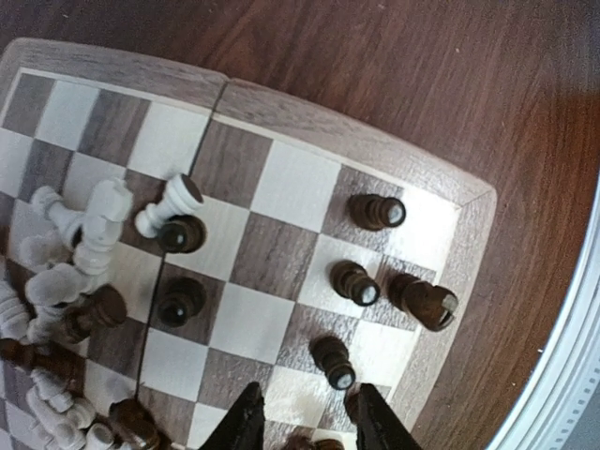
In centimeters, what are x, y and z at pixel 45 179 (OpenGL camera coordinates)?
(-12.2, 2.5, -11.0)

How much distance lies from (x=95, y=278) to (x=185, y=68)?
3.78 inches

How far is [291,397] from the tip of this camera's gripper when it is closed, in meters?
0.046

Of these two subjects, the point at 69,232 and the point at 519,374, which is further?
the point at 519,374

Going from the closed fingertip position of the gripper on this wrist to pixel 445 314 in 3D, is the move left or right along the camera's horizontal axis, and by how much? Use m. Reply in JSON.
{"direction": "right", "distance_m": 0.046}

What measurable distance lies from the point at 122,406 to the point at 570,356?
0.319m

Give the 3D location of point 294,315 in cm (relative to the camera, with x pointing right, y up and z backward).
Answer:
(-0.6, -3.4, -13.1)

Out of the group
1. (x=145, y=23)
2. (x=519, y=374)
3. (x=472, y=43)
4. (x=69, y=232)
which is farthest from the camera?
(x=519, y=374)

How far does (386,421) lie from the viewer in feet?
0.227

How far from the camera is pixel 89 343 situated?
0.117 meters

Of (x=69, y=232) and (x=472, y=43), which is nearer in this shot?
(x=69, y=232)

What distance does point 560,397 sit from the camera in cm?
19.4

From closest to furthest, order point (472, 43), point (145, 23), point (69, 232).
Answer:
point (69, 232) < point (145, 23) < point (472, 43)

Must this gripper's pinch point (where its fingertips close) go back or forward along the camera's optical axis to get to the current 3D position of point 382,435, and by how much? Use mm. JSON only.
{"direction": "back", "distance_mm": 30}

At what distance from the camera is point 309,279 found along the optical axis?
131 mm

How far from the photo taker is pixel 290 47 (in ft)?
0.486

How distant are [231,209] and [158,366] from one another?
78 mm

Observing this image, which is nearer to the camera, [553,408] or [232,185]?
[232,185]

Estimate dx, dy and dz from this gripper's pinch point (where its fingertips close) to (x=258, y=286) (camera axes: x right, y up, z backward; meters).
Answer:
(-0.022, 0.032, -0.035)

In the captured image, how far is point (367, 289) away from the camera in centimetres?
10.7

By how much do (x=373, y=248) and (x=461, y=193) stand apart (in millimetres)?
53

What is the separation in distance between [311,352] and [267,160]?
0.084 m

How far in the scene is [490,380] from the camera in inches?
7.06

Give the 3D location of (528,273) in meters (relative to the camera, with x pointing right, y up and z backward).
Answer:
(0.149, -0.026, -0.178)

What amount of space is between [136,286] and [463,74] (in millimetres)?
213

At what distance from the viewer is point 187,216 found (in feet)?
0.373

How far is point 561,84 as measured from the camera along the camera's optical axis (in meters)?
0.178
